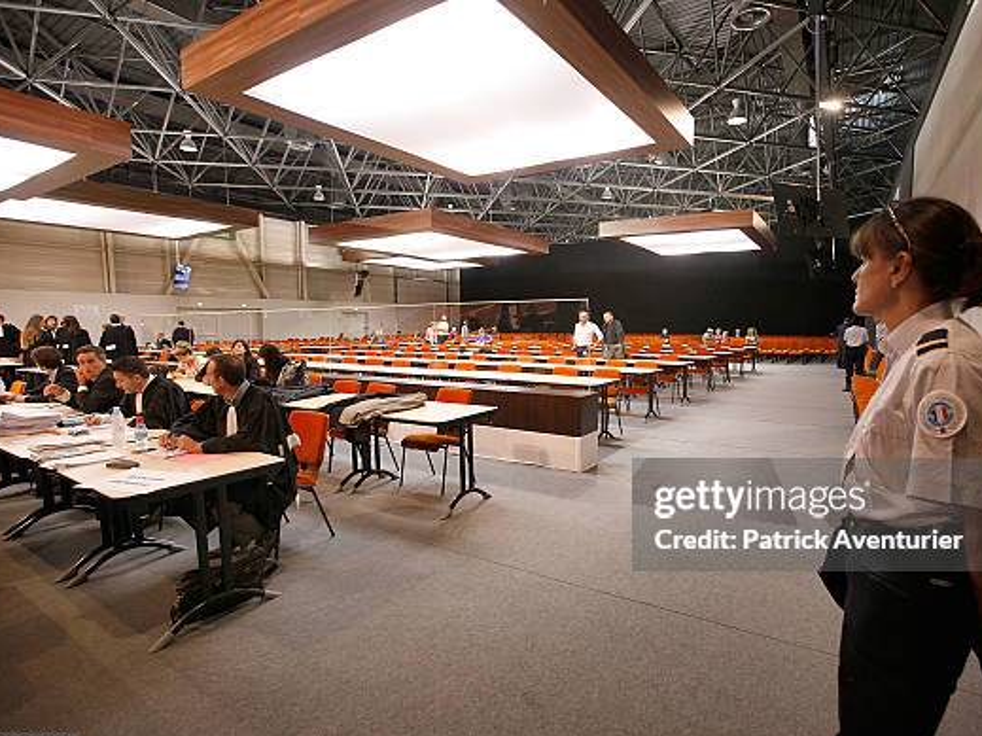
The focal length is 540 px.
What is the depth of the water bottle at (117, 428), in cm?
342.0
